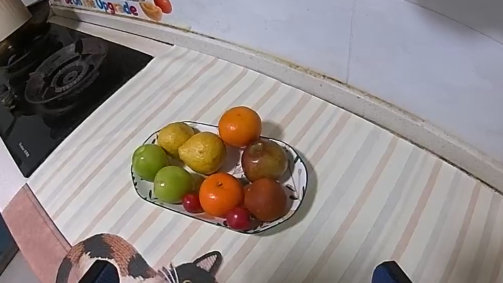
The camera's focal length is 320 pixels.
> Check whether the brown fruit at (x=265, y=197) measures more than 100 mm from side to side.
no
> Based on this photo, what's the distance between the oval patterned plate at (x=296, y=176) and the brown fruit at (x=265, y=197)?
Best guess: 78 mm.
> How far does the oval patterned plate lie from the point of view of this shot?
It's 451 mm away.
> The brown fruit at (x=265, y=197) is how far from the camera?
Looks like 396 mm.
